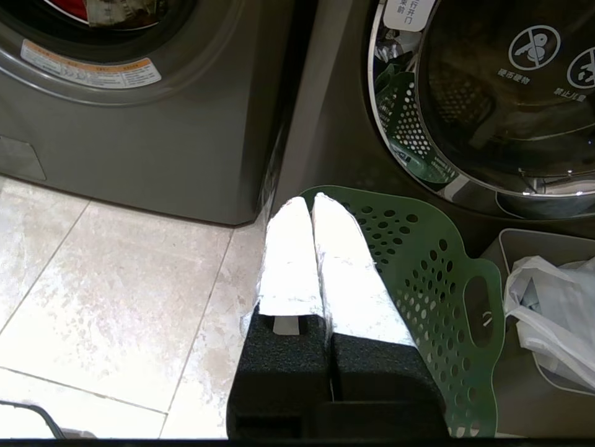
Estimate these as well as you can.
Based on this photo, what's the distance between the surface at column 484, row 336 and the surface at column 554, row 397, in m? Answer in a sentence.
A string stretched from the surface at column 484, row 336 to the surface at column 554, row 397 would measure 0.192 m.
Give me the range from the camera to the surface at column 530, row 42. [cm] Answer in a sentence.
In this image, the depth of the surface at column 530, row 42 is roughly 49.7 cm.
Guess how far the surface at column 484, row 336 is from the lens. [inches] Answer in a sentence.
From the lens, the surface at column 484, row 336 is about 22.7 in away.
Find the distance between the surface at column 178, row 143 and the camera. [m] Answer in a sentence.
The distance from the camera to the surface at column 178, row 143 is 0.740 m.
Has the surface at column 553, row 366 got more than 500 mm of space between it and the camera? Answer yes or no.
Yes
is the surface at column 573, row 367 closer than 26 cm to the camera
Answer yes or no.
No
